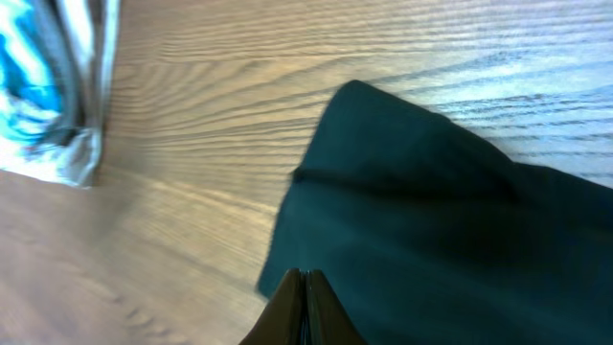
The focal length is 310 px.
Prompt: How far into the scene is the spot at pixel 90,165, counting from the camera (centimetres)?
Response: approx. 39.3 centimetres

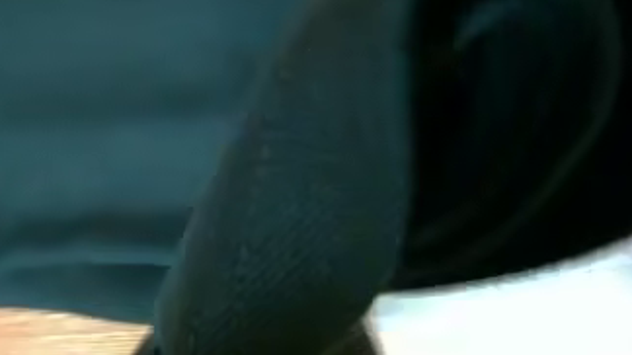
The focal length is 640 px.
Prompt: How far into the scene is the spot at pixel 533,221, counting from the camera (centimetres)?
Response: approx. 21.4 centimetres

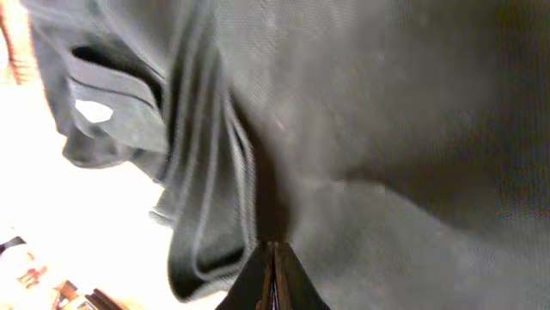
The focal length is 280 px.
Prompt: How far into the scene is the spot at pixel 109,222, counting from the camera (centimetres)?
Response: approx. 33.0 centimetres

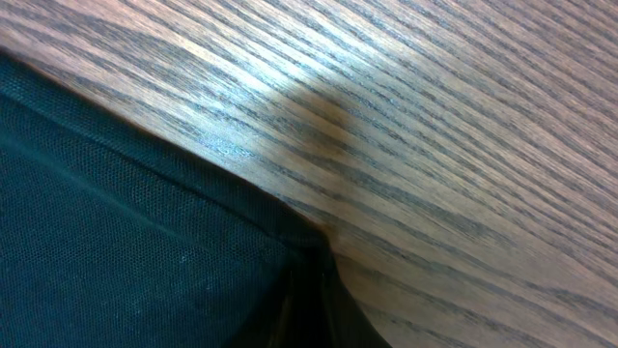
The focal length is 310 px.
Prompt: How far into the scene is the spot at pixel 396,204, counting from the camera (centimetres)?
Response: approx. 9.9 centimetres

